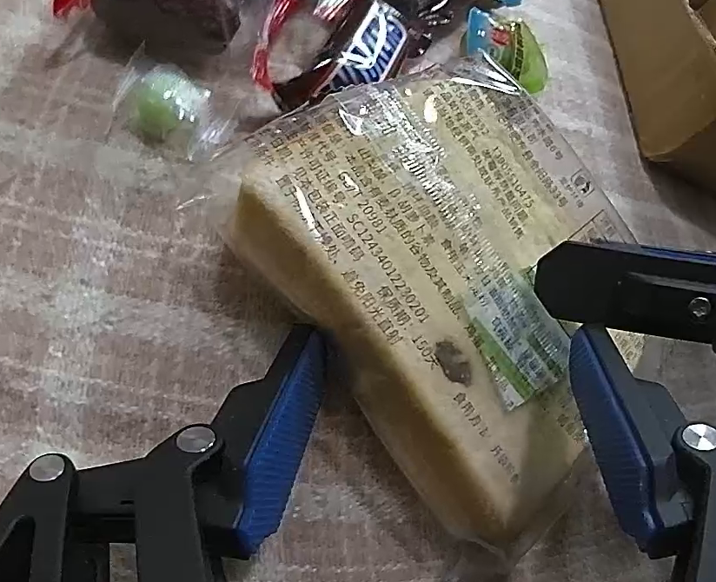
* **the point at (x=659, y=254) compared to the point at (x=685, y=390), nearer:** the point at (x=659, y=254)
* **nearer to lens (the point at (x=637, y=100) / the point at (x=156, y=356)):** the point at (x=156, y=356)
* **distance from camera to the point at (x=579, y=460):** 12cm
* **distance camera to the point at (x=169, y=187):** 13cm
